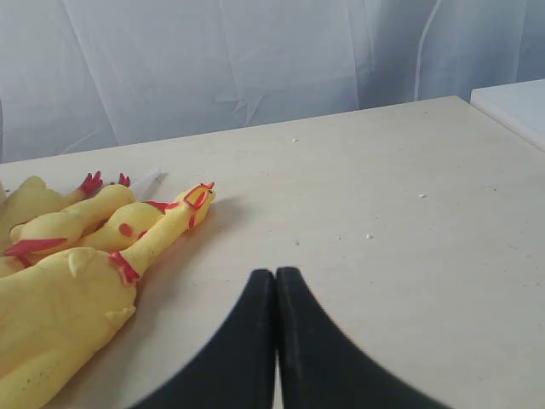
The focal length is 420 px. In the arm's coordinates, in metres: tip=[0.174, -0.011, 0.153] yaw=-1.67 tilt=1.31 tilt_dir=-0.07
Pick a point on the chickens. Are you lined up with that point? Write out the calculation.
Chickens: at (64, 298)
Spot straight below the gripper: below the picture
Error right in the picture ≈ -0.163 m
Error up in the picture ≈ 0.125 m
Picture right, in the arm's axes = (cos(yaw), sin(yaw)) = (cos(-1.67), sin(-1.67)) = (-0.099, -0.995)
Picture up, in the arm's axes = (-sin(yaw), cos(yaw)) = (0.995, -0.099)
Move = error right · picture right + error up · picture up = -0.163 · (-0.099, -0.995) + 0.125 · (0.995, -0.099) = (0.141, 0.150) m
Target = tip + move = (0.174, -0.011) + (0.141, 0.150) = (0.315, 0.139) m
Length of the move = √(0.141² + 0.150²) = 0.206 m
Lined up (within 0.02 m)? 0.206 ≥ 0.02, so no
